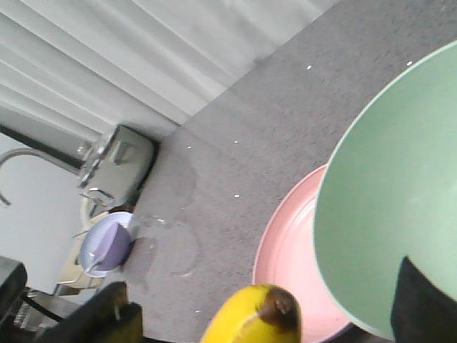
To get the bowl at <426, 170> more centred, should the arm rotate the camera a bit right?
yes

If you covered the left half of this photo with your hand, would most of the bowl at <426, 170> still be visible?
yes

